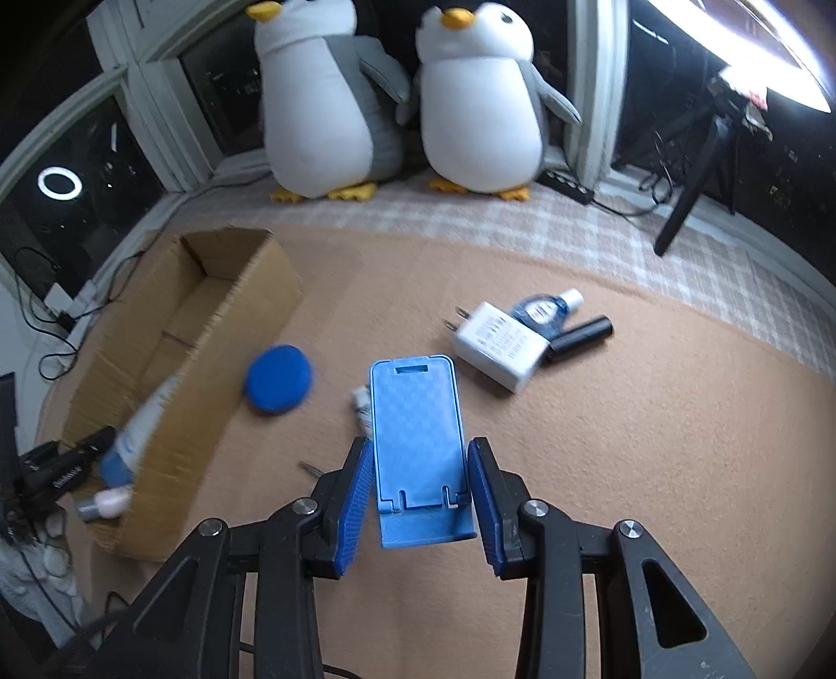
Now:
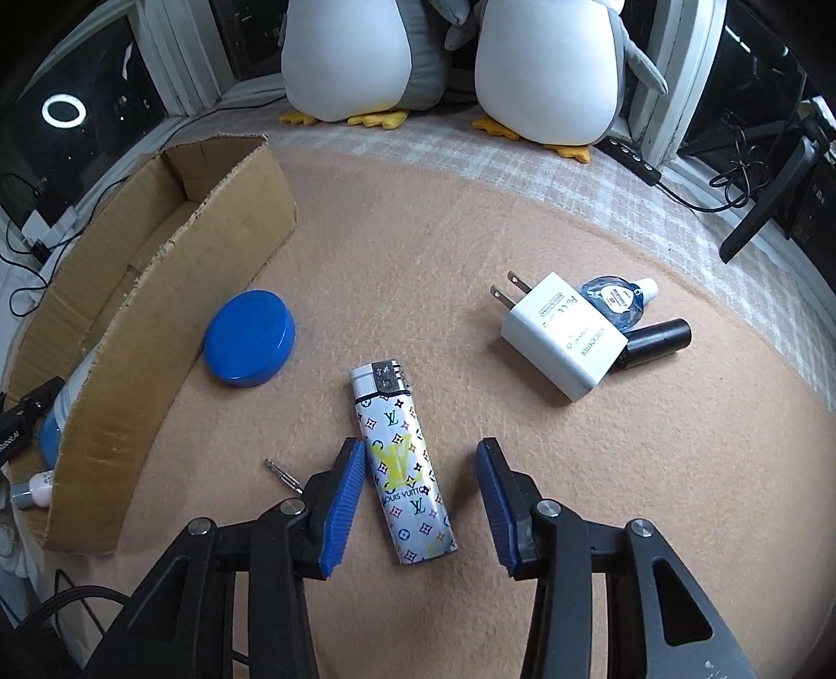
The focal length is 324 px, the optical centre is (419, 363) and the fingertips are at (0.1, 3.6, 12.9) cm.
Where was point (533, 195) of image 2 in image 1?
[479, 241]
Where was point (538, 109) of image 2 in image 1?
[475, 165]
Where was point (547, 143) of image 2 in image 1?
[490, 192]
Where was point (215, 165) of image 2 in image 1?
[230, 248]
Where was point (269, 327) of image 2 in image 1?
[293, 370]
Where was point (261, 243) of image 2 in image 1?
[279, 310]
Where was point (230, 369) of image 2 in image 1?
[268, 402]
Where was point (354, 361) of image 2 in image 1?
[356, 386]
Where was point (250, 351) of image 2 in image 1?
[280, 389]
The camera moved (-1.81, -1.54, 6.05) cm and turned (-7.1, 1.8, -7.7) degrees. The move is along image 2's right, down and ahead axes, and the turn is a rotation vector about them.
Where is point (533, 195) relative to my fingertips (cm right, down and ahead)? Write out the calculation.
Match in image 1: (479, 241)
Lens distortion: too large to triangulate
Estimated depth ≈ 18.9 cm
Right of the camera ≈ 7.8 cm
Down from the camera ≈ -11.4 cm
Offset = (right, down, depth) − fingertips = (7.8, -11.4, 18.9) − (0.1, 3.6, 12.9) = (7.7, -15.0, 6.0) cm
Between the fingers? no
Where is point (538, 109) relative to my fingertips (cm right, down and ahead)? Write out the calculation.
Match in image 1: (475, 165)
Lens distortion: too large to triangulate
Estimated depth ≈ 17.4 cm
Right of the camera ≈ 9.0 cm
Down from the camera ≈ -19.0 cm
Offset = (right, down, depth) − fingertips = (9.0, -19.0, 17.4) − (0.1, 3.6, 12.9) = (8.9, -22.6, 4.5) cm
Between the fingers? no
